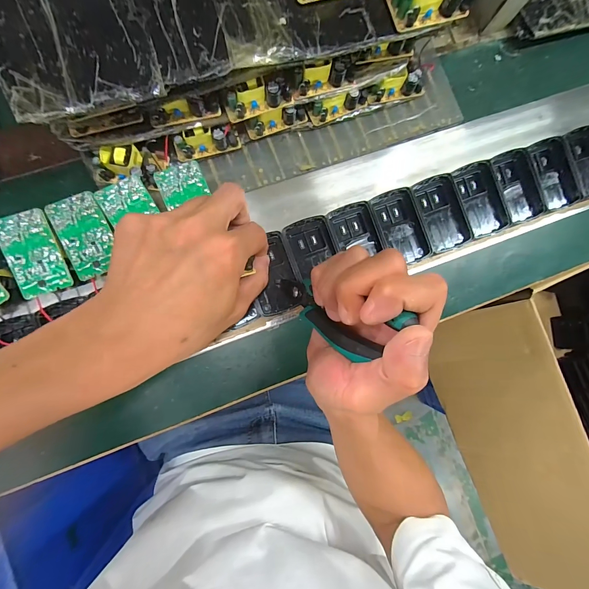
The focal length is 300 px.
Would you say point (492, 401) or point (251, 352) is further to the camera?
point (492, 401)

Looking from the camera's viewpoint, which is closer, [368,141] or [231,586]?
[231,586]

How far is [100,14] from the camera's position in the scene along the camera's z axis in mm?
229

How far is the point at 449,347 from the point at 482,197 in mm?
280

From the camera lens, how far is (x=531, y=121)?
0.30 m

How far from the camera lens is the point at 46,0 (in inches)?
8.94

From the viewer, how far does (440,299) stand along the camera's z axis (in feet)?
0.53

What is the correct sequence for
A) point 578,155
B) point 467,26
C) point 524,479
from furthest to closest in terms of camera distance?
point 524,479 → point 467,26 → point 578,155

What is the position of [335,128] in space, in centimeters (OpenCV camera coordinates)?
(4.5, -18.0, 33.4)

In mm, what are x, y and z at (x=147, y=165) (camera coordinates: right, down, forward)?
(-138, -121, 296)

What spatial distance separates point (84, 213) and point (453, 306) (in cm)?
37.7

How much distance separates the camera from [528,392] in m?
0.41

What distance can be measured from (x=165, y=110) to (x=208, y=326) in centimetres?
20.7

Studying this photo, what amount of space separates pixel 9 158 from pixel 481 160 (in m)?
0.46

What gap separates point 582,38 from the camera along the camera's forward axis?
359 millimetres

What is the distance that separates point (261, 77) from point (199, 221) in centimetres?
17.4

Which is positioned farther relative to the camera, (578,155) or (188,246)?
(578,155)

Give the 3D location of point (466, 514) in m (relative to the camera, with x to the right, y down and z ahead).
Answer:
(0.593, 0.761, 1.009)

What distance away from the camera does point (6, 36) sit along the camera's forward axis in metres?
0.23

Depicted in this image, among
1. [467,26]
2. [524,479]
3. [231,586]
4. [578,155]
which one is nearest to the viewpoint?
[231,586]

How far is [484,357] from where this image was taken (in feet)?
1.49

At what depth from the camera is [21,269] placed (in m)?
0.24

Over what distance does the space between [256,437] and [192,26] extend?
0.47 meters
